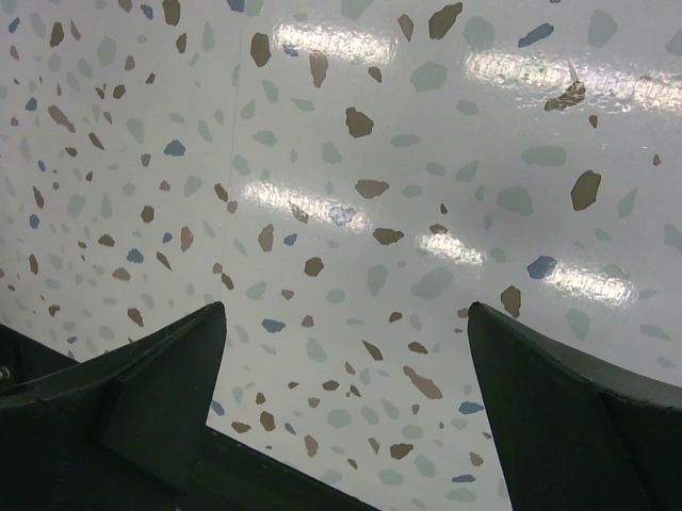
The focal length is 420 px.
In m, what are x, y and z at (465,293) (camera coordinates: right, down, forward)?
(0.069, 0.019, 0.251)

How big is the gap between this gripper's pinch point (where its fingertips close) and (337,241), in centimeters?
12.7

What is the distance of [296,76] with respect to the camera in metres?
0.251

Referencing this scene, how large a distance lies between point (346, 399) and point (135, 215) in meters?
0.218

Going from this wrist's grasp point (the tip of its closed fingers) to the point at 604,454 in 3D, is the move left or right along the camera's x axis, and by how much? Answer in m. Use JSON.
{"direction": "right", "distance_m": 0.044}

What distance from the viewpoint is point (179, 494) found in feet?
0.354

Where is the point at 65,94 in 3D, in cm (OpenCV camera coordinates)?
(-22.1, -13.1, 32.3)

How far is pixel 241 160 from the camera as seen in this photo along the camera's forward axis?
282 millimetres

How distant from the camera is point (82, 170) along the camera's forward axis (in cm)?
33.9

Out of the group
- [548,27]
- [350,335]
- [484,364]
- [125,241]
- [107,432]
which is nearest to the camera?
[107,432]

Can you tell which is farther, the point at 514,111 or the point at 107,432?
the point at 514,111

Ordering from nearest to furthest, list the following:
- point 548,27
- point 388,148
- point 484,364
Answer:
point 484,364 → point 548,27 → point 388,148

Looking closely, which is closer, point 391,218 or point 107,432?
point 107,432

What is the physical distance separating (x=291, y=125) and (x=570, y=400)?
0.747 ft

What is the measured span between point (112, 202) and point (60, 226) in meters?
0.074

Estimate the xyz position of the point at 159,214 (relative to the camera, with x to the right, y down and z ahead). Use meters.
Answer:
(-0.147, -0.037, 0.322)

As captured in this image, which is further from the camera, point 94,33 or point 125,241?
point 125,241

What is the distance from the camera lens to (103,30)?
0.293 meters

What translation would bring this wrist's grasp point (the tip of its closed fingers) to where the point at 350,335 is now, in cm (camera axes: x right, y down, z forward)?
(0.2, 3.3, 14.0)

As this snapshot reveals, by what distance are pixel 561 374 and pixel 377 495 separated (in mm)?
284

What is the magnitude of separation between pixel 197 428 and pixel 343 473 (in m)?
0.240

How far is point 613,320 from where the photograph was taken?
0.739 feet

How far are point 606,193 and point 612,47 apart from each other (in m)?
0.068

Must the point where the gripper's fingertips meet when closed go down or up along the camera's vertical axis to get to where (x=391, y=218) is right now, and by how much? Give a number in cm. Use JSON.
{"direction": "up", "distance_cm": 4.4}

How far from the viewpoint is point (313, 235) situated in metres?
0.278

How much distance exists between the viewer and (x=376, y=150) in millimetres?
246

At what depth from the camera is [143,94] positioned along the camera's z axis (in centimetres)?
29.6
